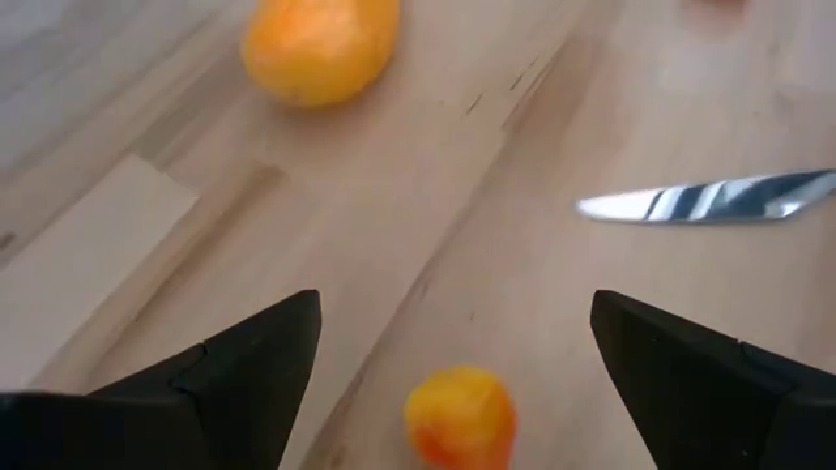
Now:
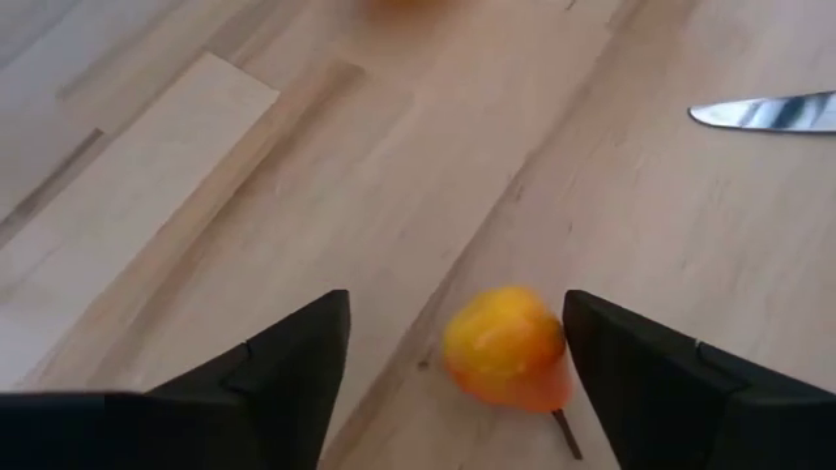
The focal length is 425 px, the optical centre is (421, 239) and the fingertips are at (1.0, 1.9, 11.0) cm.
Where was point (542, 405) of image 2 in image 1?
out of view
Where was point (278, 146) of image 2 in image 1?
[198, 247]
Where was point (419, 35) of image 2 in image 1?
[333, 136]
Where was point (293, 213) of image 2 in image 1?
[210, 314]
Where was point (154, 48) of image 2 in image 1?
[77, 150]
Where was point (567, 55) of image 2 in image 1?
[466, 156]
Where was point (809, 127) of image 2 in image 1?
[703, 217]
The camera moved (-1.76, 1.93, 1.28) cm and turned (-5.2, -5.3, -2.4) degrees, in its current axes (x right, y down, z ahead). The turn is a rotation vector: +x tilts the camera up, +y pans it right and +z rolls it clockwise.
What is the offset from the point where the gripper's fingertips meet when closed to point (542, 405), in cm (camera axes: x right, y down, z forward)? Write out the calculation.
Match in image 1: out of view, so can't triangulate
Estimated depth ≈ 11.3 cm
Right of the camera = (x − centre x) × depth / focal length = (542 − 421) × 11.3 / 425 = 3.2 cm
Down from the camera = (y − centre y) × depth / focal length = (405 − 239) × 11.3 / 425 = 4.4 cm
From the fingertips = (right, down, depth) − fingertips = (3.2, 4.4, 11.3) − (1.0, 1.9, 11.0) = (2.2, 2.5, 0.3) cm
If I closed now, would that point be between the fingertips? no
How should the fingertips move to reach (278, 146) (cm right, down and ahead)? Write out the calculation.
Match in image 1: (198, 247)
Lens distortion: small
Corrected for the turn = (198, 247) rotated by (5.2, 5.3, 2.4) degrees = (246, 201)
Disparity in y = 201 − 146 = 55 px
Pixels from centre = 201 − 239 = -38 px
Depth = (focal length × move down − pixels from centre × move ahead) / disparity = (425 × 1.93 − (-38) × 1.28) / 55 = (820.25 − (-48.64)) / 55 = 868.89 / 55 = 15.8 cm
Right of the camera = (x − centre x) × depth / focal length = (278 − 421) × 15.8 / 425 = -5.3 cm
Down from the camera = (y − centre y) × depth / focal length = (146 − 239) × 15.8 / 425 = -3.5 cm
From the fingertips = (right, down, depth) − fingertips = (-5.3, -3.5, 15.8) − (1.0, 1.9, 11.0) = (-6.3, -5.4, 4.8) cm
If I closed now, would that point be between the fingertips? no
